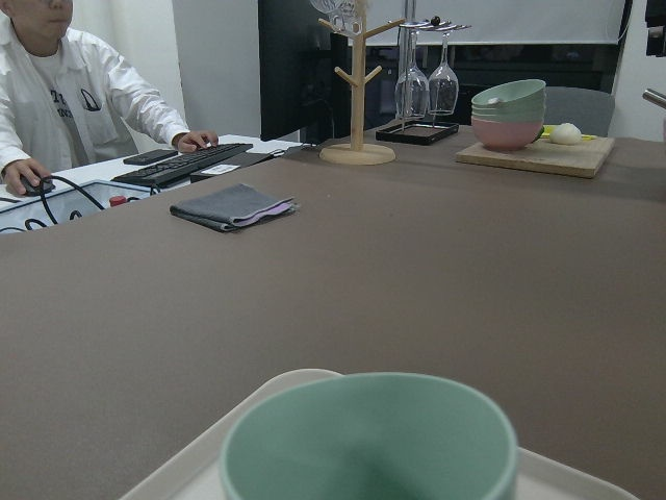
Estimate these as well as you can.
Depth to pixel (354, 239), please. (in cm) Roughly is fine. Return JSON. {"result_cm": 56}
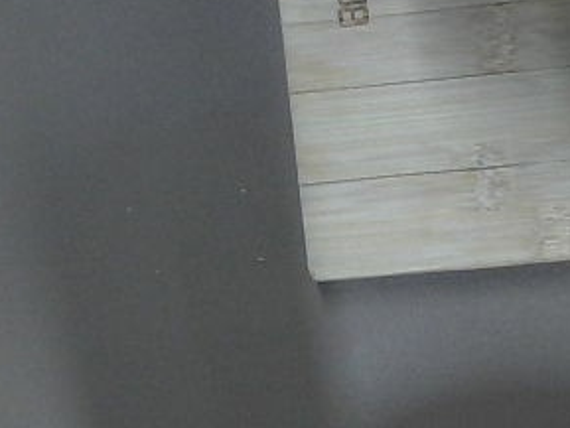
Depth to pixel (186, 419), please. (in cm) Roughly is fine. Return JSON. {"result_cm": 34}
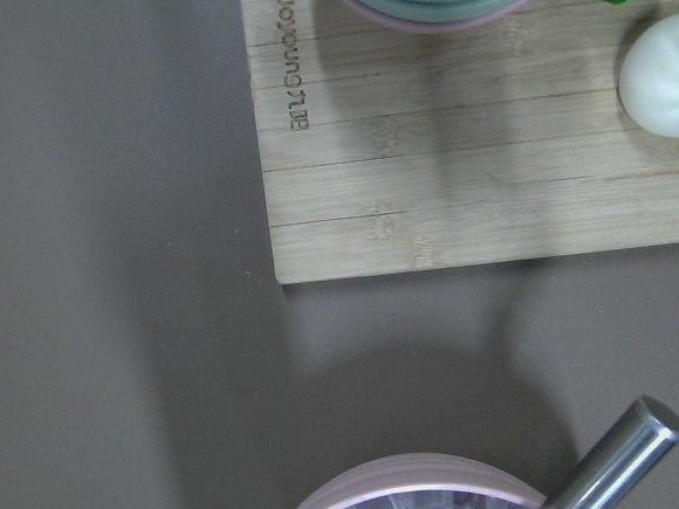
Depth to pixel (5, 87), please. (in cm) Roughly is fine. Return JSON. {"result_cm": 32}
